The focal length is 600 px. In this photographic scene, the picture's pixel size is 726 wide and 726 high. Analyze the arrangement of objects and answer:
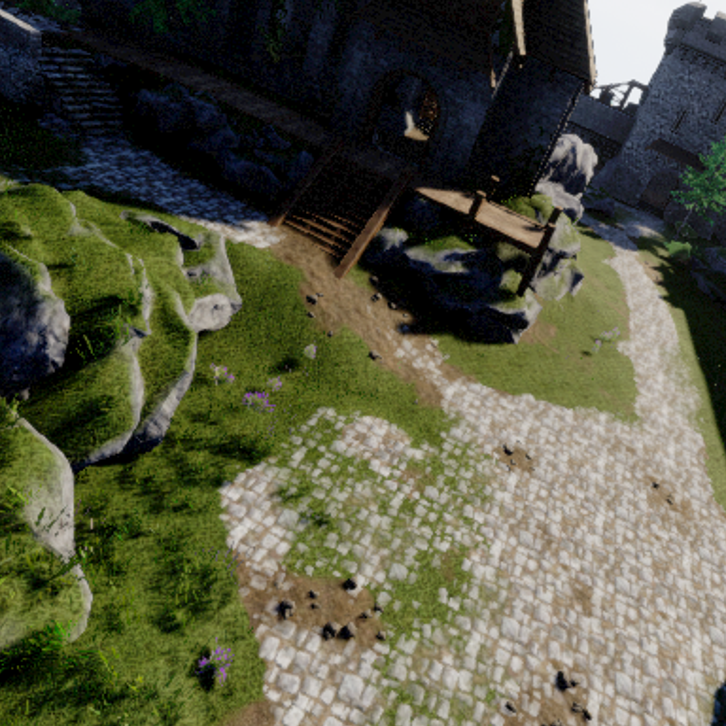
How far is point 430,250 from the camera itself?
2193 cm

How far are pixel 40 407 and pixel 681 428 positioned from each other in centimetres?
2131

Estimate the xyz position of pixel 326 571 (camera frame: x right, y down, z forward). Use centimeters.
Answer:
(-67, 443, 1367)

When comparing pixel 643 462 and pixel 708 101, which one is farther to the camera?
pixel 708 101

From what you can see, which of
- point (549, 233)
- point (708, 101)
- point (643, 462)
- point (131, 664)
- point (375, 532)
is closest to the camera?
point (131, 664)

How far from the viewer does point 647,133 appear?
51.0 meters

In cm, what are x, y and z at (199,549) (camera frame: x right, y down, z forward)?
(-319, 373, 1336)

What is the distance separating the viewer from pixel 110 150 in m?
22.7

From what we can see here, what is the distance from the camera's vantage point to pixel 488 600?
555 inches

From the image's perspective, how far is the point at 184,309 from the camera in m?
16.7

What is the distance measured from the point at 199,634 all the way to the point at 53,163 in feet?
51.9

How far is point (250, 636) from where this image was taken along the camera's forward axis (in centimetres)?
1216

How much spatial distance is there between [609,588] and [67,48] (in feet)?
88.8

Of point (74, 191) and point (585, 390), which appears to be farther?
point (585, 390)

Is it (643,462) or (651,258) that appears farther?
(651,258)

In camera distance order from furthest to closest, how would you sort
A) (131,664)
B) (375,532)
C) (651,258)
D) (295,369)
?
(651,258)
(295,369)
(375,532)
(131,664)

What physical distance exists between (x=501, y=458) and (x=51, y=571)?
37.9ft

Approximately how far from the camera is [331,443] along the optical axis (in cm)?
1679

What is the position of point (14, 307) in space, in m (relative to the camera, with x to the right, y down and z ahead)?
(-6.87, -1.20, 13.43)

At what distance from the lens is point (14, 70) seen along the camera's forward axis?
2263 centimetres

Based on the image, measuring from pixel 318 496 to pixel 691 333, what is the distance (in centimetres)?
2583

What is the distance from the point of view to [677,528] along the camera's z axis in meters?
17.8

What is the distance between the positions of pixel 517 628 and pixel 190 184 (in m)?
17.9
